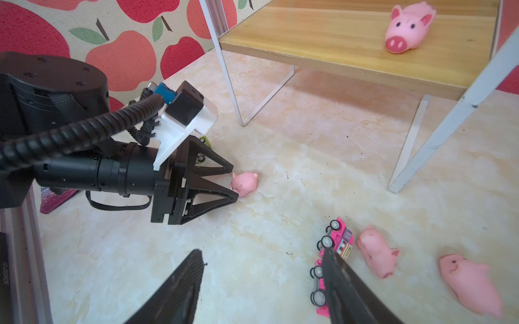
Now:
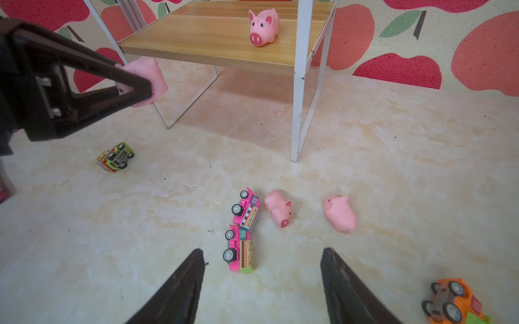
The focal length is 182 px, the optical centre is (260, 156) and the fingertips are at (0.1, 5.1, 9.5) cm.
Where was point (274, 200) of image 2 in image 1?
[376, 244]
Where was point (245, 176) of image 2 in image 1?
[329, 198]
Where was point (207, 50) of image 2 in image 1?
[322, 52]
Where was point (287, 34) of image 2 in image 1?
[435, 37]
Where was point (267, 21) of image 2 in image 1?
[422, 21]
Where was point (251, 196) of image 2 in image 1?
[344, 229]
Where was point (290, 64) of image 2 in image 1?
[458, 85]
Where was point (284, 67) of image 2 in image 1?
[445, 87]
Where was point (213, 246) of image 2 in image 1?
[293, 274]
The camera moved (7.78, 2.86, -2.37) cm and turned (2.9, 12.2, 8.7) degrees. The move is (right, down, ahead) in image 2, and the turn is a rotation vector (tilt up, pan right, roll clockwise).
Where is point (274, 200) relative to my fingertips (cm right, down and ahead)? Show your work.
In image 1: (376, 244)
Lens distortion: small
With the camera's turn undone = (376, 244) rotated by (-2.9, -12.2, -8.7) degrees = (340, 231)
Disparity in x = 340 - 274 = 66 px
Pixels from centre = 340 - 260 = 80 px
Depth = (focal length * move right - pixels from centre * move ahead) / disparity = (182 * 7.78 - 80 * (-2.37)) / 66 = (1415.96 - (-189.6)) / 66 = 1605.56 / 66 = 24.3 cm
Right of the camera ~ 2.0 cm
Down from the camera ~ 5.6 cm
From the fingertips = (right, down, depth) - fingertips = (2.0, 5.6, 24.3) - (0.1, 5.1, 9.5) = (1.9, 0.5, 14.8) cm
Is that point where the fingertips would close? no
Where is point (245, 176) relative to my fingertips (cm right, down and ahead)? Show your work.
In image 1: (329, 198)
Lens distortion: small
With the camera's turn undone = (329, 198) rotated by (-2.9, -12.2, -8.7) degrees = (294, 197)
Disparity in x = 294 - 245 = 49 px
Pixels from centre = 294 - 260 = 34 px
Depth = (focal length * move right - pixels from centre * move ahead) / disparity = (182 * 7.78 - 34 * (-2.37)) / 49 = (1415.96 - (-80.58)) / 49 = 1496.54 / 49 = 30.5 cm
Right of the camera ~ -2.4 cm
Down from the camera ~ 3.2 cm
From the fingertips = (right, down, depth) - fingertips = (-2.4, 3.2, 30.5) - (0.1, 5.1, 9.5) = (-2.5, -1.9, 21.0) cm
Is that point where the fingertips would close? no
